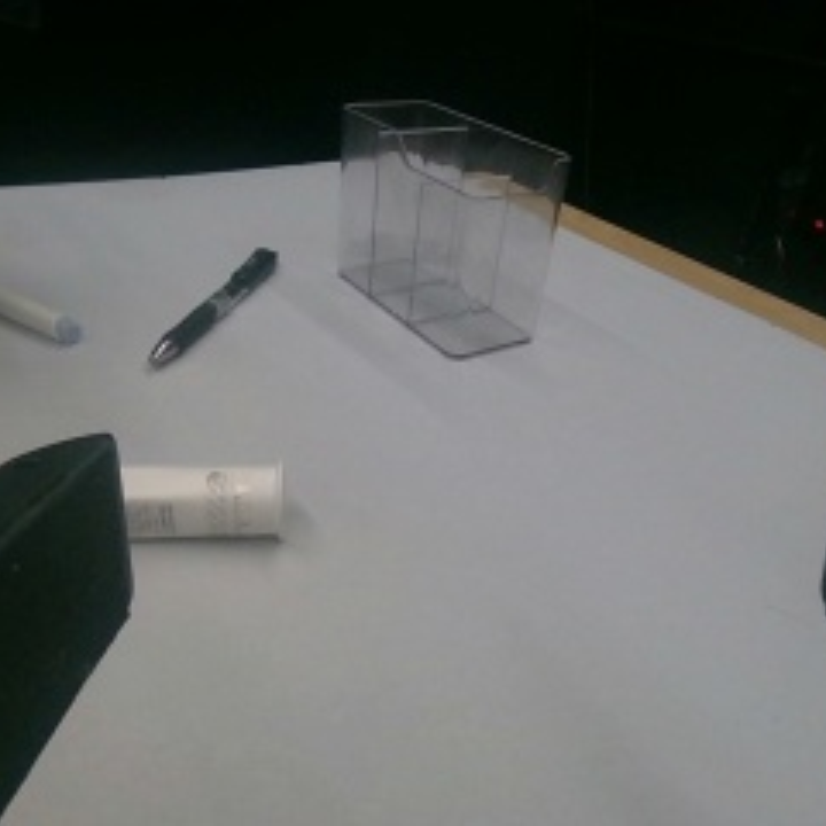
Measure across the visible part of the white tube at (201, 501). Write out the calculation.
Actual size ≈ 2.2 cm
Edges: (201, 471), (203, 536)
Apparent size = √((203 − 201)² + (536 − 471)²) = 65 px
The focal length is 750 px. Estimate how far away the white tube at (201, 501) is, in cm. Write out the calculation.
Distance = focal length × actual size ÷ apparent size = 750 × 2.2 ÷ 65 = 25.4 cm
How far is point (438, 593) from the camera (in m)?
0.25
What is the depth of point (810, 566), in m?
0.28
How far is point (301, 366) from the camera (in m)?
0.37
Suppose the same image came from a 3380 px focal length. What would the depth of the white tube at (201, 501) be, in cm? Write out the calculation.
Distance = focal length × actual size ÷ apparent size = 3380 × 2.2 ÷ 65 = 114.4 cm
